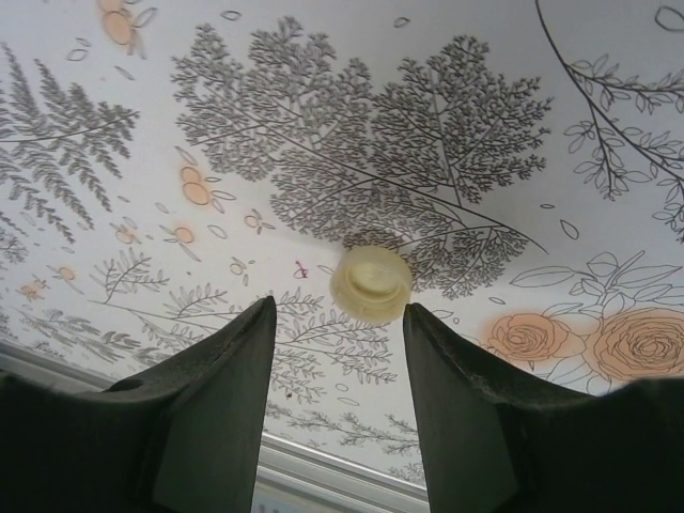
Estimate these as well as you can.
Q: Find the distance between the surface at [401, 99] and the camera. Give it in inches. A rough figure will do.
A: 5 inches
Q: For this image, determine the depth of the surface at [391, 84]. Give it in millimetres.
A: 123 millimetres
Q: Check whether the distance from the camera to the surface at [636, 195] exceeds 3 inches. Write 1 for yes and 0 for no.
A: 1
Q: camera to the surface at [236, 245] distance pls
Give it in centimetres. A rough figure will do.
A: 18 centimetres
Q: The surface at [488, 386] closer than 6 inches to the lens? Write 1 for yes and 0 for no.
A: 1
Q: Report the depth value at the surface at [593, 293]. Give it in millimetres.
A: 145 millimetres
